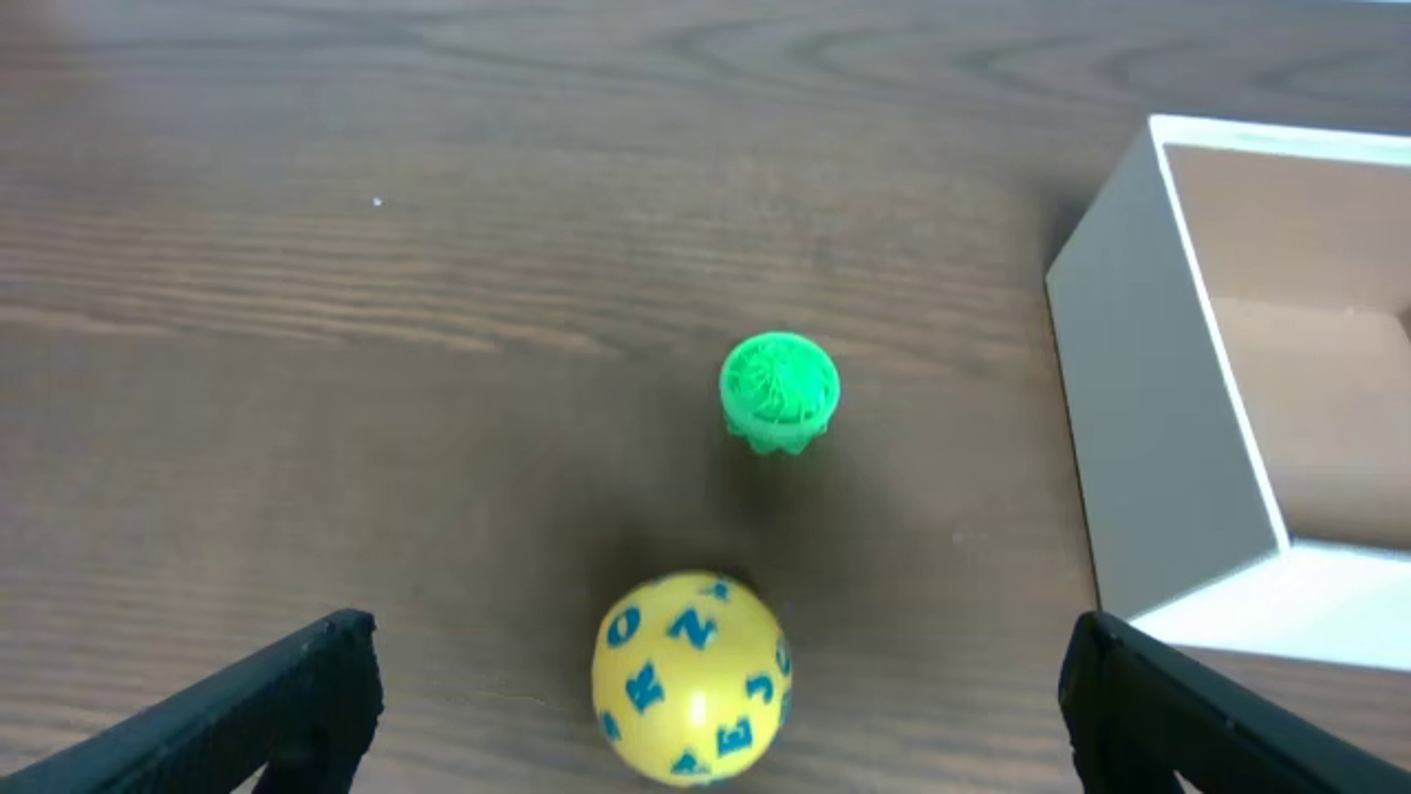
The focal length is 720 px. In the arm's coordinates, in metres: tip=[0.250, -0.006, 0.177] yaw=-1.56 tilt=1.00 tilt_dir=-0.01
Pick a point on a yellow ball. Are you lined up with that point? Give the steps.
Yellow ball: pixel (693, 664)
Going straight down, the gripper lands at: (690, 750)
Offset right in the picture: about 0.001 m
Offset up in the picture: about 0.023 m
Picture right, in the arm's axes = (cos(yaw), sin(yaw)) = (cos(-1.56), sin(-1.56)) = (0.011, -1.000)
Picture up, in the arm's axes = (-sin(yaw), cos(yaw)) = (1.000, 0.011)
Move = offset right * picture right + offset up * picture up = 0.001 * (0.011, -1.000) + 0.023 * (1.000, 0.011) = (0.023, -0.001) m
New position = tip + move = (0.250, -0.006) + (0.023, -0.001) = (0.273, -0.007) m
Length of the move = sqrt(0.023^2 + (-0.001)^2) = 0.023 m
Lined up (within 0.02 m)? 0.023 >= 0.02, so no
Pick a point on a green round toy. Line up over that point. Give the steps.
Green round toy: pixel (777, 373)
Going straight down, the gripper lands at: (690, 750)
Offset right in the picture: about 0.035 m
Offset up in the picture: about 0.151 m
Picture right, in the arm's axes = (cos(yaw), sin(yaw)) = (cos(-1.56), sin(-1.56)) = (0.011, -1.000)
Picture up, in the arm's axes = (-sin(yaw), cos(yaw)) = (1.000, 0.011)
Move = offset right * picture right + offset up * picture up = 0.035 * (0.011, -1.000) + 0.151 * (1.000, 0.011) = (0.151, -0.033) m
New position = tip + move = (0.250, -0.006) + (0.151, -0.033) = (0.401, -0.039) m
Length of the move = sqrt(0.151^2 + (-0.033)^2) = 0.155 m
Lined up before moving (within 0.02 m)? 0.155 >= 0.02, so no
